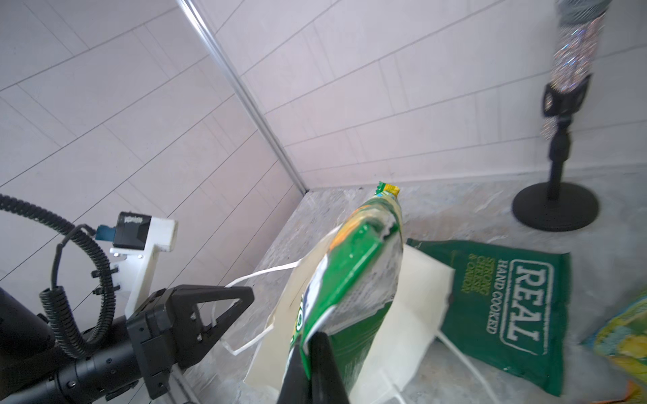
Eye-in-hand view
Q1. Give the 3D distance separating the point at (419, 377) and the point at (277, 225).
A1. About 689 millimetres.

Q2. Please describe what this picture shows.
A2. The picture shows a black robotic gripper on a grey marbled surface near pale tiled walls, with a white paper bag, several colourful packets and a microphone on a stand.

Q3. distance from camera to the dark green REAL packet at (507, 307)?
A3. About 367 millimetres.

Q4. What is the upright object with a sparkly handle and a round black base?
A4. It is a microphone on a black stand.

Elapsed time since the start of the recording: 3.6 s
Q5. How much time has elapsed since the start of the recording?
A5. The elapsed time is 3.6 seconds.

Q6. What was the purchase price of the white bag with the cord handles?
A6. The price of the bag cannot be determined from the photo.

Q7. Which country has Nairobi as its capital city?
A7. Kenya.

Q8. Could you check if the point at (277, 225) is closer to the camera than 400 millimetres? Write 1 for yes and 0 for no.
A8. 0

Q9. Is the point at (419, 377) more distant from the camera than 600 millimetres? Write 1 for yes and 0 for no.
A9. 0

